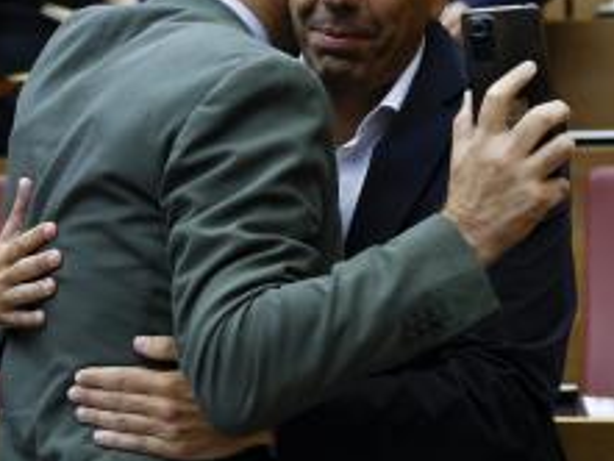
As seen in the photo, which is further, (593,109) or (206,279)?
(593,109)

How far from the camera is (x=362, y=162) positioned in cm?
196

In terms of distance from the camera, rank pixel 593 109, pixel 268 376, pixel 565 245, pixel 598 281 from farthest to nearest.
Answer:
1. pixel 593 109
2. pixel 598 281
3. pixel 565 245
4. pixel 268 376

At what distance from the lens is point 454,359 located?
1.82m

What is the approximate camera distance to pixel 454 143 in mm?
1747

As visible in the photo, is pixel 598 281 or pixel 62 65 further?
pixel 598 281

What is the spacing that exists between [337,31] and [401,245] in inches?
9.9

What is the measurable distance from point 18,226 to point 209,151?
0.95ft

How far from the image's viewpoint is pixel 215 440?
5.67 feet

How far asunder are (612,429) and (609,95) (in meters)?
3.44

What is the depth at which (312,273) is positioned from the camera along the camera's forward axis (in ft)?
5.44

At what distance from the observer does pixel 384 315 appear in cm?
163

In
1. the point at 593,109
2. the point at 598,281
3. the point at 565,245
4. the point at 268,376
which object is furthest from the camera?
the point at 593,109

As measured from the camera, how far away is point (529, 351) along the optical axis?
1865 mm

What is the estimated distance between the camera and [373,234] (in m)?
1.90

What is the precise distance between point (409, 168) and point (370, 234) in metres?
0.06

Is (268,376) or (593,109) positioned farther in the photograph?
(593,109)

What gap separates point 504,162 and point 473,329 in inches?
7.9

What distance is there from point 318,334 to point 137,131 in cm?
21

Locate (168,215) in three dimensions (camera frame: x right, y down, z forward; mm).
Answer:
(-94, -10, 1686)

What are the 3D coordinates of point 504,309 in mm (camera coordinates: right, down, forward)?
(148, 59, 1860)

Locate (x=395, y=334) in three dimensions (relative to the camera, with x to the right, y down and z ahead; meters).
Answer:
(0.06, 0.07, 1.64)

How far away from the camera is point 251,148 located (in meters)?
1.65
